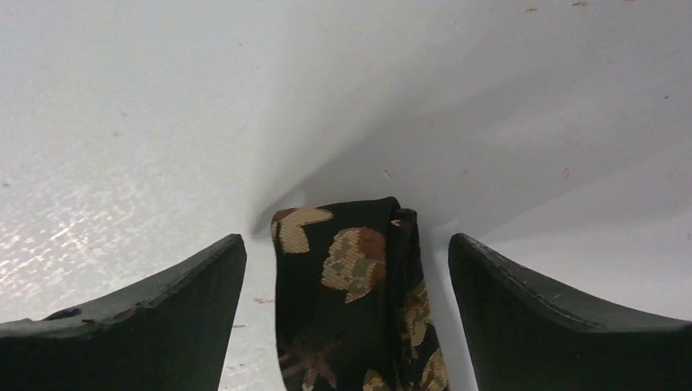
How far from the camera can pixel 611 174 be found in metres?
0.14

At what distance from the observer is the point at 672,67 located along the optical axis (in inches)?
4.94

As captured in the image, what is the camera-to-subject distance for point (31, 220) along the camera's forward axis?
15.8 cm

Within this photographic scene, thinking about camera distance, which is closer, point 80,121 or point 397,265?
point 397,265

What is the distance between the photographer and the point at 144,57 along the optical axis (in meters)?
0.13

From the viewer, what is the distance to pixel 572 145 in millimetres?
136

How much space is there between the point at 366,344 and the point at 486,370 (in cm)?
3.6

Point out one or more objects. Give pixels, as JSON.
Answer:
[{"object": "tie", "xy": [339, 337]}]

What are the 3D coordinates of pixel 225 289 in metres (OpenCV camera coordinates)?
(-0.039, 0.031, 0.127)

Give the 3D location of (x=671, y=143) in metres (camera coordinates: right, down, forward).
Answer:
(0.114, -0.018, 0.134)

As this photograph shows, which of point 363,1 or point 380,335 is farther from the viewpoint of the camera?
point 363,1

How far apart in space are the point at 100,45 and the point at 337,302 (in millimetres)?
120

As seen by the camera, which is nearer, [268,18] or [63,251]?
[268,18]

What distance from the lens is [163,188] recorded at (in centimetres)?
15.0

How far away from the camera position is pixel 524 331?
8.5cm

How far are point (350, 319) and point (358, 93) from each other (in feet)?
0.24

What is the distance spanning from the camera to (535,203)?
143 mm
